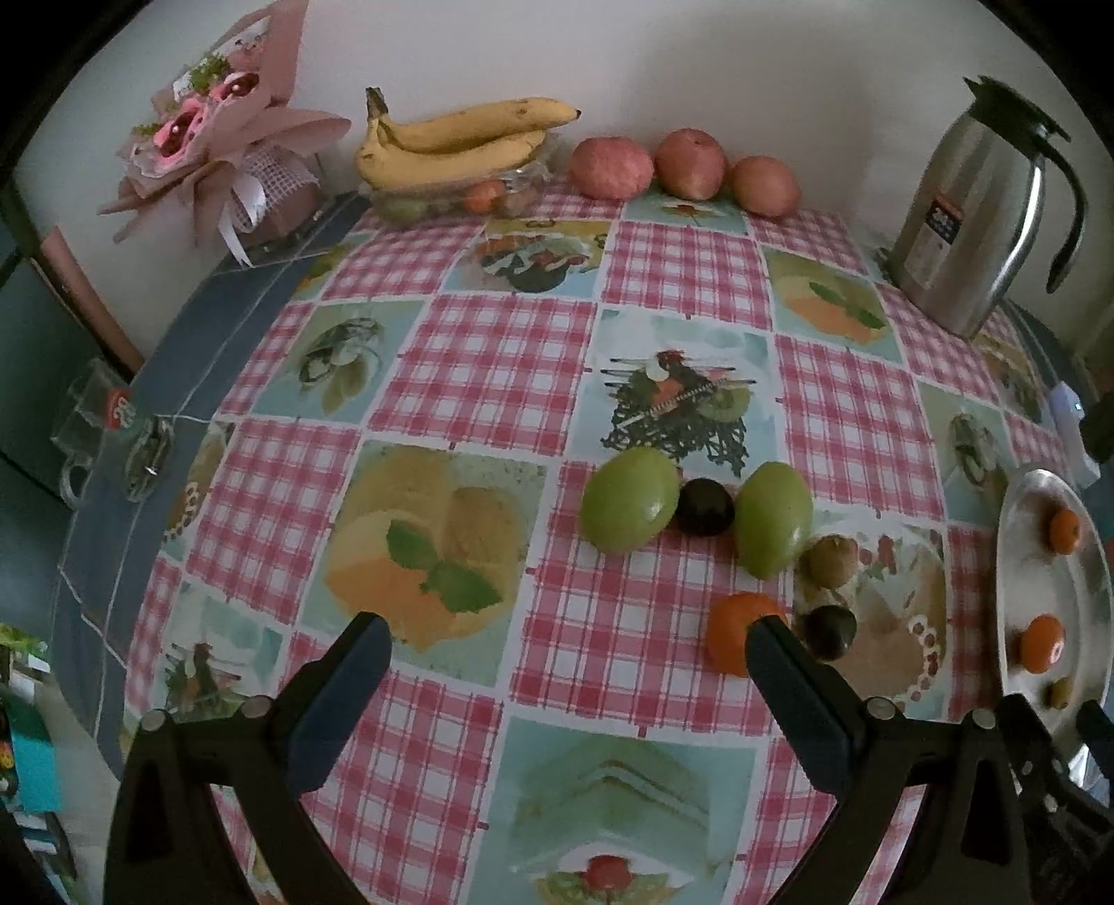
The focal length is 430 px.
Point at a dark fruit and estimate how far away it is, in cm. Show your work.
Location: (705, 507)
Edge pixels: (698, 537), (712, 480)
Apparent size = √((712 − 698)² + (537 − 480)²) = 59 px
Actual size ≈ 2.8 cm
Depth = focal length × actual size ÷ apparent size = 430 × 2.8 ÷ 59 = 20.4 cm
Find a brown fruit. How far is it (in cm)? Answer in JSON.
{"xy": [833, 561], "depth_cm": 17.3}
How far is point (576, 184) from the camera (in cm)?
34.3
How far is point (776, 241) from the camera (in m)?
0.31
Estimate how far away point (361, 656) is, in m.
0.09
